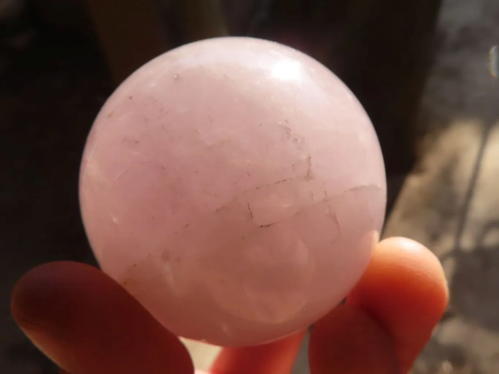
**Question:** will need to grip the rose quartz sphere at (234,189), how wide is it
I need it in centimetres.
**Answer:** 5.7

